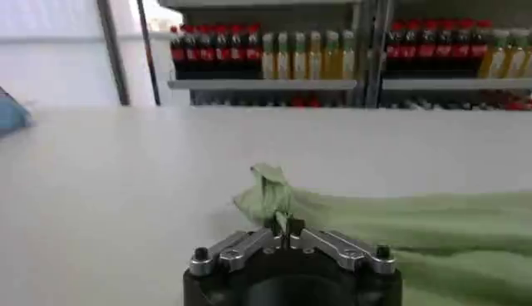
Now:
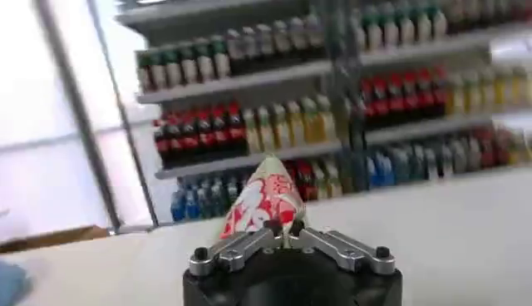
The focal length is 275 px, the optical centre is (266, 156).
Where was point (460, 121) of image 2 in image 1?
[493, 82]
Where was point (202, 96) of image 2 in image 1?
[226, 11]
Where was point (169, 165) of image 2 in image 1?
[182, 75]
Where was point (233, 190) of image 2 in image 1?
hidden
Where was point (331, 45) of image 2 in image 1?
out of view
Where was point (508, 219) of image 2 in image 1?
[483, 140]
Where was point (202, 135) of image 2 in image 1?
[218, 49]
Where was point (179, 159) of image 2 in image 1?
[192, 71]
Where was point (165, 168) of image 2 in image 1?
[178, 78]
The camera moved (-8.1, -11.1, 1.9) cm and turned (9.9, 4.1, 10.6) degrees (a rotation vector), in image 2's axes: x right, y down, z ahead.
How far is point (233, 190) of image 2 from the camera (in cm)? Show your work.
Match in image 1: hidden, so can't triangulate
Depth ~ 134.7 cm
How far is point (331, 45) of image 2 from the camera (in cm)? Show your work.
Match in image 1: out of view, so can't triangulate
Depth ~ 120.3 cm
